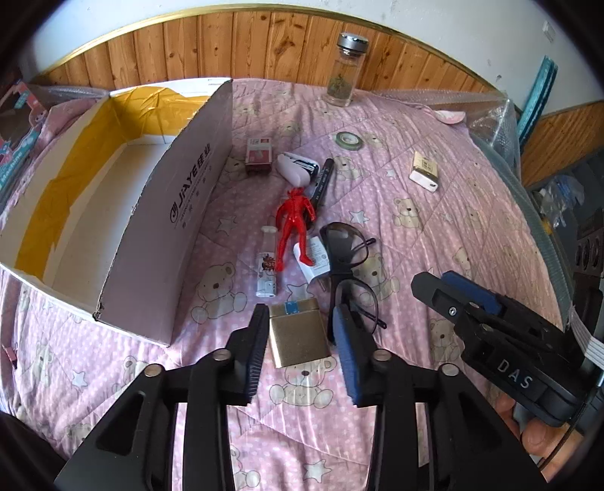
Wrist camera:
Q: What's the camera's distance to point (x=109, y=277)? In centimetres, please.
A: 10.1 cm
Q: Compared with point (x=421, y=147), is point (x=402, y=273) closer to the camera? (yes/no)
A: yes
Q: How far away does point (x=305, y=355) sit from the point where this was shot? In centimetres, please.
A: 16.7 cm
